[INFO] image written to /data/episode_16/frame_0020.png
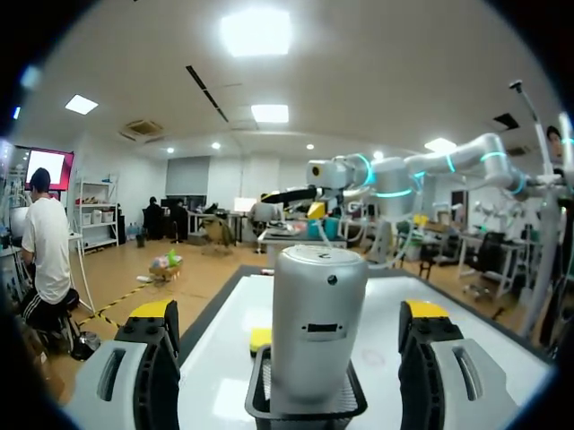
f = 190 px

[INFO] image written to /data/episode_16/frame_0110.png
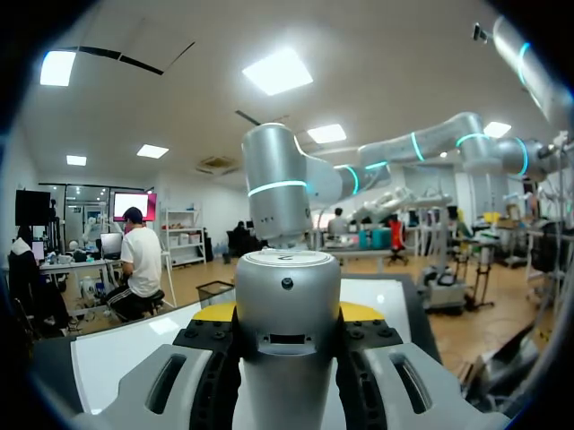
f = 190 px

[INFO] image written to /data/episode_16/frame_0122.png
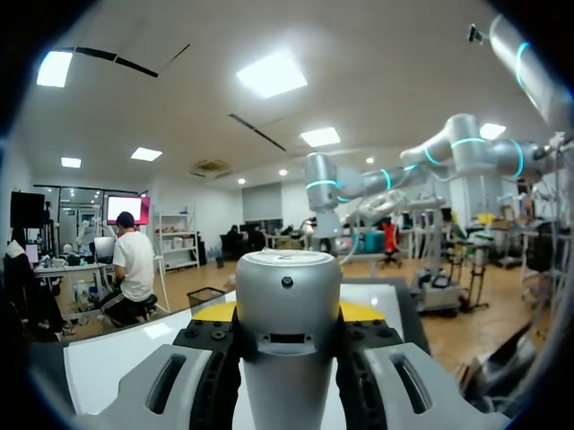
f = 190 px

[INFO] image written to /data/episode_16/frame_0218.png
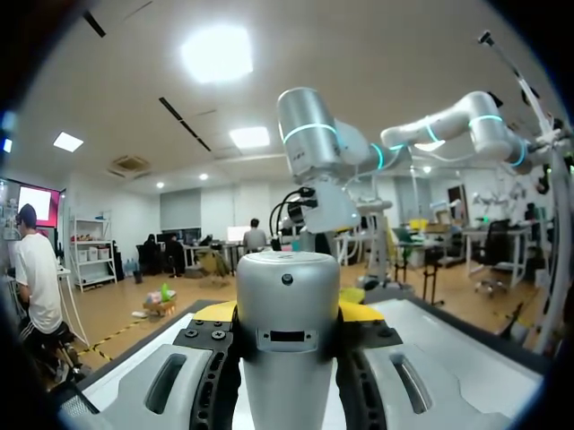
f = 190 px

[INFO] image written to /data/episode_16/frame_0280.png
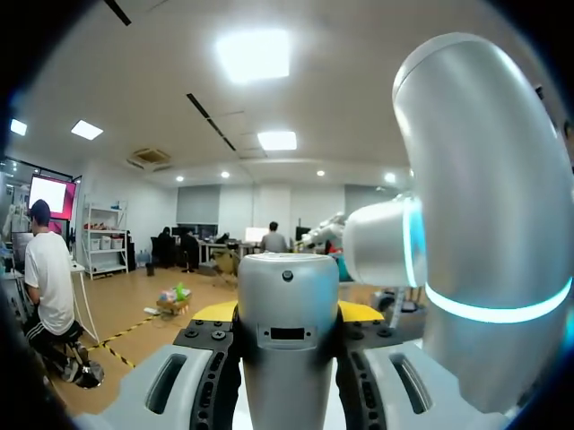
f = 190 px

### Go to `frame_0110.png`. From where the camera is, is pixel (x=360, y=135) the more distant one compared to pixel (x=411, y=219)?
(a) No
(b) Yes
(a) No

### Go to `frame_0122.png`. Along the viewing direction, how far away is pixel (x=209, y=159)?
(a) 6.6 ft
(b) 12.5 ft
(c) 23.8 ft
(b) 12.5 ft

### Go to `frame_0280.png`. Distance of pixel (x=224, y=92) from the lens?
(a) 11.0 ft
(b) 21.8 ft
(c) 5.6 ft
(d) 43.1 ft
(c) 5.6 ft

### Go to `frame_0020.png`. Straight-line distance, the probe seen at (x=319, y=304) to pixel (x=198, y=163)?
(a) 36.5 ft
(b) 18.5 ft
(b) 18.5 ft

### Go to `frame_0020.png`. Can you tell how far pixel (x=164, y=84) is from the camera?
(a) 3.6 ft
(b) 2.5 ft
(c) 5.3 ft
(c) 5.3 ft

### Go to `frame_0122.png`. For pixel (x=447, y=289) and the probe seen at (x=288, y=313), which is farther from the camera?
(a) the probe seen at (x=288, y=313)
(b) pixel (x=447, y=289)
(b) pixel (x=447, y=289)

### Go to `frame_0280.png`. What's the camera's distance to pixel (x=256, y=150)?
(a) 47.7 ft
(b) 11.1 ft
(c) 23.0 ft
(b) 11.1 ft

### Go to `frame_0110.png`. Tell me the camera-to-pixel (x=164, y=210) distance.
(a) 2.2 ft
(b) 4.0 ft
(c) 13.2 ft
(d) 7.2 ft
(c) 13.2 ft

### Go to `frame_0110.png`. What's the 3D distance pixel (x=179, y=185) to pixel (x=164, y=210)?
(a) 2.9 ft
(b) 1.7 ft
(a) 2.9 ft

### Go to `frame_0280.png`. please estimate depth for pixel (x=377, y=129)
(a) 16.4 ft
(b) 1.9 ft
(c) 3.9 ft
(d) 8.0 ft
(d) 8.0 ft

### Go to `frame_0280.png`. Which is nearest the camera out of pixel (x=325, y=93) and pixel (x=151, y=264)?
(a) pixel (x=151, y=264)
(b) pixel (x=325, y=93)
(b) pixel (x=325, y=93)

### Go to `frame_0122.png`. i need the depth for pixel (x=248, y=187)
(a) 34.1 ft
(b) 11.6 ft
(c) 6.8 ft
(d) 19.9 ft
(d) 19.9 ft

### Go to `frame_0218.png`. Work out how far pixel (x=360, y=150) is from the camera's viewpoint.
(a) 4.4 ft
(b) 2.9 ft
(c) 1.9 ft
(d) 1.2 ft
(d) 1.2 ft

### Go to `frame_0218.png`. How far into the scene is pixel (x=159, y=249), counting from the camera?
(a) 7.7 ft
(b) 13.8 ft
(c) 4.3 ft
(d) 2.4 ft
(b) 13.8 ft

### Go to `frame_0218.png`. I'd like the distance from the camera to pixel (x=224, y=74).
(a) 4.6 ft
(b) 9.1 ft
(a) 4.6 ft

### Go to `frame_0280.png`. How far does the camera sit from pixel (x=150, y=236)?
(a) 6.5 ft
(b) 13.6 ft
(b) 13.6 ft

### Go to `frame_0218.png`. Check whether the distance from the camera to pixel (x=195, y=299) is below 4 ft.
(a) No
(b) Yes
(a) No

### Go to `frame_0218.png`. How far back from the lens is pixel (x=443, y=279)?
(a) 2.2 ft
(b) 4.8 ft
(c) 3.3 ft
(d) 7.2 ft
(d) 7.2 ft

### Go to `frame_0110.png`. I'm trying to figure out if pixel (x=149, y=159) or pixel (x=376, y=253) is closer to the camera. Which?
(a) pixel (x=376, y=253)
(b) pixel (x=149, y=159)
(a) pixel (x=376, y=253)

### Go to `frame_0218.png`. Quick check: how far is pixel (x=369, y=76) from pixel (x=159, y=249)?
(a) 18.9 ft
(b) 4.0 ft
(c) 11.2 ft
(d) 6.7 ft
(a) 18.9 ft

